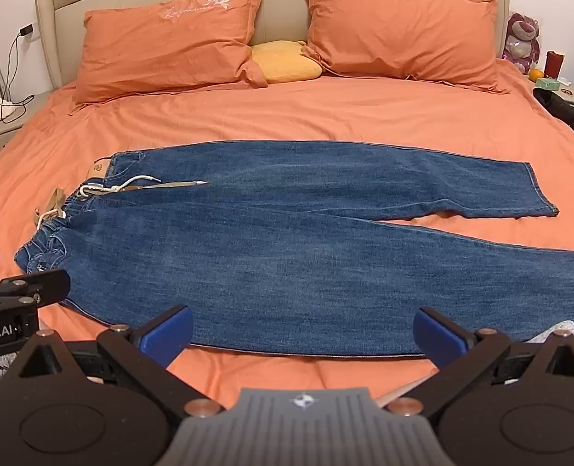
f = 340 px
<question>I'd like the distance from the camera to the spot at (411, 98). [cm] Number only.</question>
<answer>78.0</answer>
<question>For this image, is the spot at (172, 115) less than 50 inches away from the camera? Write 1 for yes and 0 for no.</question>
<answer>1</answer>
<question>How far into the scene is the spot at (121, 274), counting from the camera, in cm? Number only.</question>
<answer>43.4</answer>
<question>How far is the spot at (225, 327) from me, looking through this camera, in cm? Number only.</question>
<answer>37.5</answer>
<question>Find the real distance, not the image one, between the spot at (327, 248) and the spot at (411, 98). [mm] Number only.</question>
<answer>565</answer>
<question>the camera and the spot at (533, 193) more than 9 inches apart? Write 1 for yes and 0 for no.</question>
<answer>1</answer>
